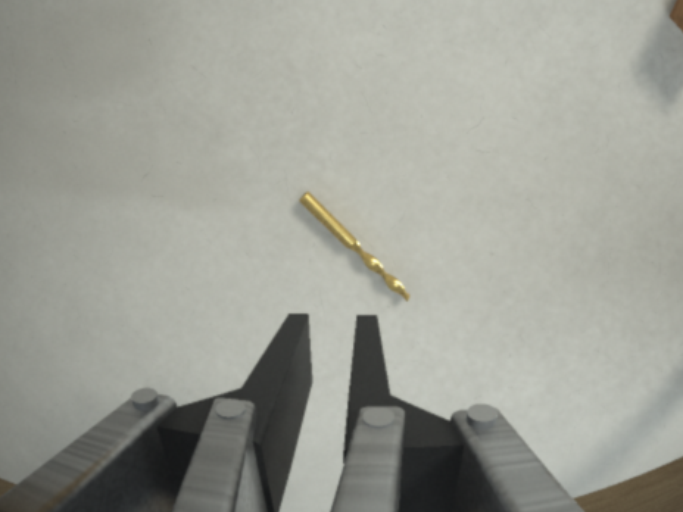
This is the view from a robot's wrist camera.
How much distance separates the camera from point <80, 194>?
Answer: 8.7 inches
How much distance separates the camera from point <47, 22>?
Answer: 7.0 inches
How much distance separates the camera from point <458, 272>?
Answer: 9.0 inches
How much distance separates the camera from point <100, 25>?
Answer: 7.1 inches
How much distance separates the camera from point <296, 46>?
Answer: 7.2 inches
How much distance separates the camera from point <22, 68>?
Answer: 7.5 inches
